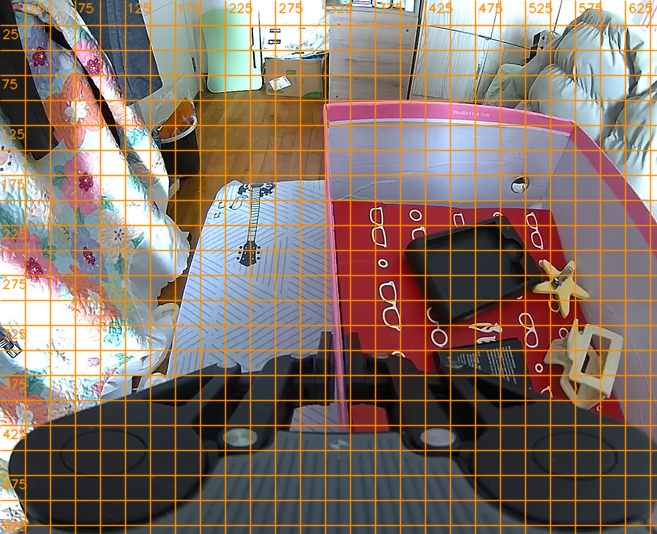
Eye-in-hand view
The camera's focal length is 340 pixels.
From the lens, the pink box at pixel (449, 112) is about 197 millimetres away.
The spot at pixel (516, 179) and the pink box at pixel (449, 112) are 97 millimetres apart.
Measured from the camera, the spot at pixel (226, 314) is 231 millimetres away.
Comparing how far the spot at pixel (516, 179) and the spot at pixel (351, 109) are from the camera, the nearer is the spot at pixel (351, 109).
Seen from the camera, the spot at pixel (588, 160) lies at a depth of 189 millimetres.
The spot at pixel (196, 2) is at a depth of 1442 millimetres.
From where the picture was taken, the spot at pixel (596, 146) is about 176 millimetres away.
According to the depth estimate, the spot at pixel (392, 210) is 243 millimetres from the camera.
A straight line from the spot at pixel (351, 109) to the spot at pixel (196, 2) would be 2127 millimetres long.
